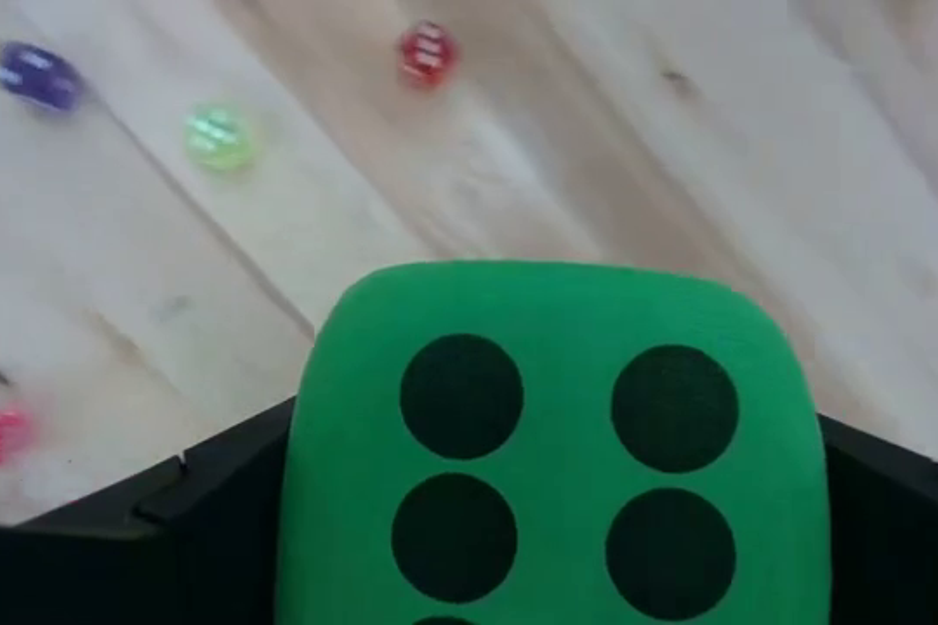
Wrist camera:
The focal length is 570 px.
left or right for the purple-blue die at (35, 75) left
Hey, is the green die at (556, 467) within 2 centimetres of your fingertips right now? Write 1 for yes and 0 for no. 0
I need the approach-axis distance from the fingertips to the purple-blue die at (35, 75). 7.2 centimetres
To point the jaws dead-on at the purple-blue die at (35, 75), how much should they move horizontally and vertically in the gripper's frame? left 13.4 centimetres and up 6.3 centimetres
